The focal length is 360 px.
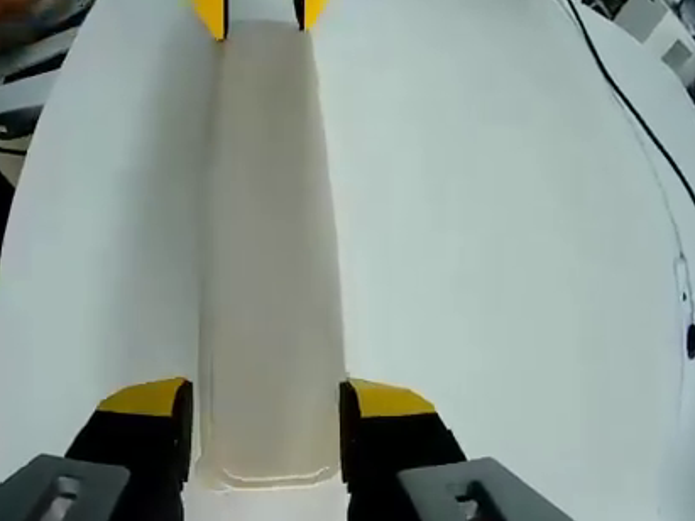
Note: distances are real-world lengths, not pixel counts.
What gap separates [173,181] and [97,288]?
6.8cm

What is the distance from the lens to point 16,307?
125mm

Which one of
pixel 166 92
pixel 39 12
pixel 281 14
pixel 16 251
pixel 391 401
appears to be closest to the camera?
pixel 391 401

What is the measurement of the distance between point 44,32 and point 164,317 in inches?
19.87

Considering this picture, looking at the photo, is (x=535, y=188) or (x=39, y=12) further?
(x=39, y=12)

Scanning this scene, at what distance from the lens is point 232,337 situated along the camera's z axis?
0.401 feet

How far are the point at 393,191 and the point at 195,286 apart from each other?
114mm

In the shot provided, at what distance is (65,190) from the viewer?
0.15 metres

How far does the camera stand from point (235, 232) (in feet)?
0.43

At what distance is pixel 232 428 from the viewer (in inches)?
4.52

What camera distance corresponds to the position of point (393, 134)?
20.4 cm

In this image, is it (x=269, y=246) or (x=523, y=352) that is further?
(x=523, y=352)

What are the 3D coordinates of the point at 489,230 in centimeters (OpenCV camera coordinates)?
(8.6, -1.6, 20.3)

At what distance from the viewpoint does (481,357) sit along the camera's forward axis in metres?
0.18

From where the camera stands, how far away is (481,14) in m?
0.28

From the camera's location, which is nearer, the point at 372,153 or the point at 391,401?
the point at 391,401

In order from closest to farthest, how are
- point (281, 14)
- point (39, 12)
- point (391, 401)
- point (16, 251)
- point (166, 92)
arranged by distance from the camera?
point (391, 401)
point (16, 251)
point (166, 92)
point (281, 14)
point (39, 12)

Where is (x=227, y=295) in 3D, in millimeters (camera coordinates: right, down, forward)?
(-43, 13, 126)

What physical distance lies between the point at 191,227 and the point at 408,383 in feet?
0.43

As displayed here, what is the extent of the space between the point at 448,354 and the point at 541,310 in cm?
7.4

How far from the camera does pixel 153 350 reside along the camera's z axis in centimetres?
14.2

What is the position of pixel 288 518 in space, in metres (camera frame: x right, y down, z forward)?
(-0.020, 0.124, 0.137)

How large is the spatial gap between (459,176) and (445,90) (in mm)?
70
